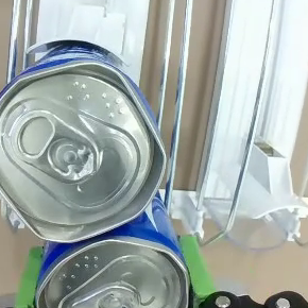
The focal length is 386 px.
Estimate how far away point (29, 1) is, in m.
0.218
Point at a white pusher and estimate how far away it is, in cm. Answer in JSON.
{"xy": [99, 24], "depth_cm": 21.5}
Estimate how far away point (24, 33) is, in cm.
22.3
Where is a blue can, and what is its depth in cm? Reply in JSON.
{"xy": [114, 307], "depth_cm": 11.4}
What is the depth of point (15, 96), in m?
0.101
